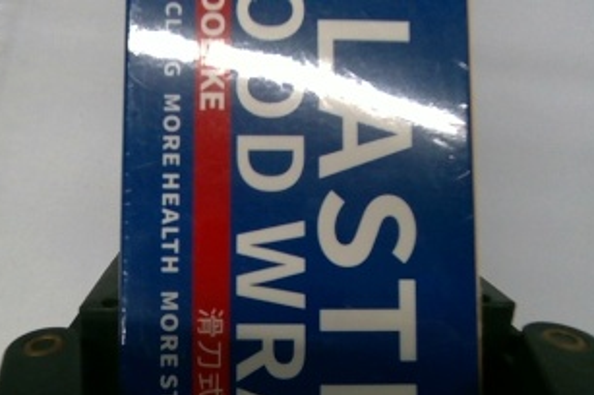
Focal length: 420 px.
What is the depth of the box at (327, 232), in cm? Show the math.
Actual size ~ 4.6 cm
Endpoints: (122, 232), (473, 232)
Size in the image = 473 - 122 = 351 px
Distance = focal length * actual size / size in the image = 420 * 4.6 / 351 = 5.5 cm
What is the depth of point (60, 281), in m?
0.175
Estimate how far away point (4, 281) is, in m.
0.177
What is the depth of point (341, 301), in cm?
5.5
